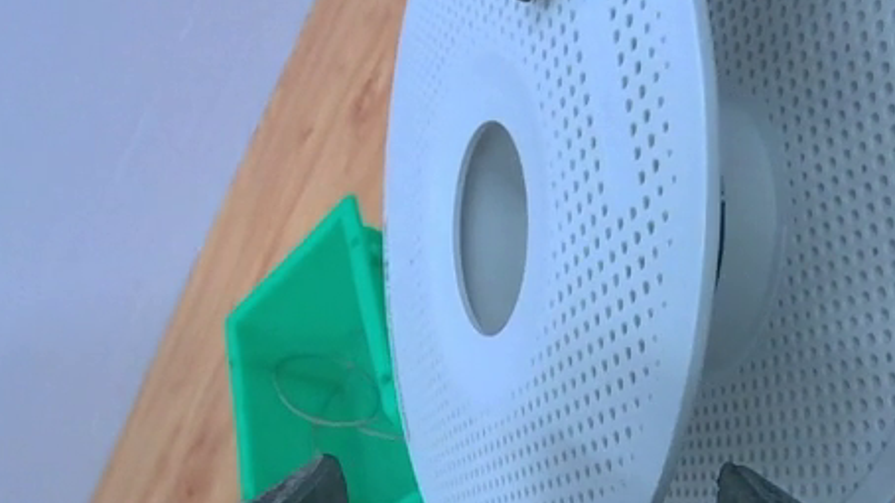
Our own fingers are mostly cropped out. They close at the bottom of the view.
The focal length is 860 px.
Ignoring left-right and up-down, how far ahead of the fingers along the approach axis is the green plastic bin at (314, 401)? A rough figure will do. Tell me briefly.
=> Approx. 9 inches.
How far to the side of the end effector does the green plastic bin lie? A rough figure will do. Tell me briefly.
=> Close to 5 inches to the left.
